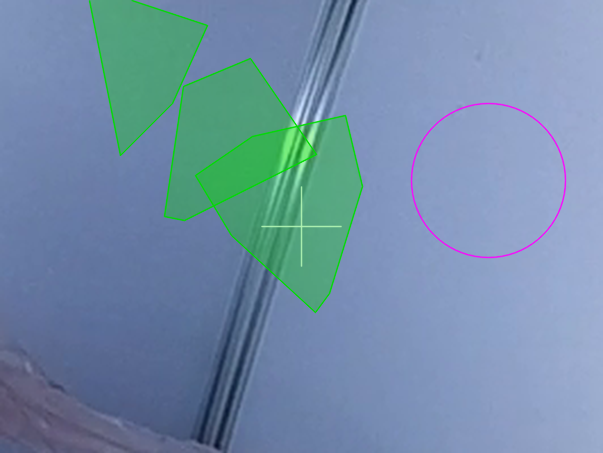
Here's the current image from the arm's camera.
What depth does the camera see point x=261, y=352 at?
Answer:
approx. 83.5 centimetres
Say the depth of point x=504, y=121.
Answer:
approx. 65.9 centimetres
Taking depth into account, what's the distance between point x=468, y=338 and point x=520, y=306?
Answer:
approx. 5.7 centimetres
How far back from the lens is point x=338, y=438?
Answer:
approx. 72.9 centimetres
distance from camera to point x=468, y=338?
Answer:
approx. 64.6 centimetres
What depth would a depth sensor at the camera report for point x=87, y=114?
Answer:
approx. 67.4 centimetres
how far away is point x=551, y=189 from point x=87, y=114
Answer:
approx. 40.9 centimetres
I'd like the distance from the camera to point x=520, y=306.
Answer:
approx. 61.5 centimetres
